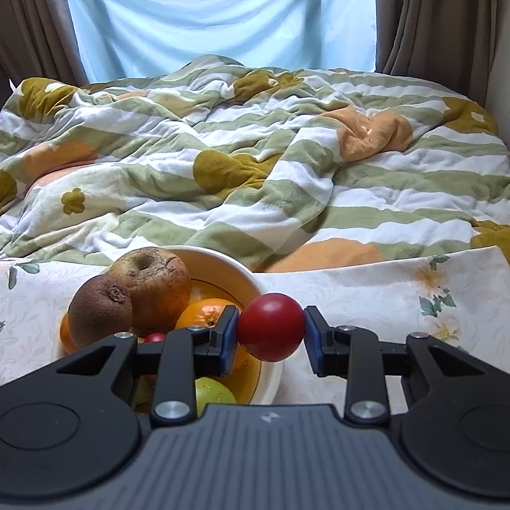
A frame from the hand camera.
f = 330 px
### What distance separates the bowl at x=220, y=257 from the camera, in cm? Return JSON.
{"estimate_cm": 28.0}

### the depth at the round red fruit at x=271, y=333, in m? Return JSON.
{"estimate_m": 0.125}

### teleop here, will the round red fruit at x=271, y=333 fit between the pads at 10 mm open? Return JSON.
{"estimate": false}

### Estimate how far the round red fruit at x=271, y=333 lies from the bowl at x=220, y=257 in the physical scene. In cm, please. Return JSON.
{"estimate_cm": 16.2}

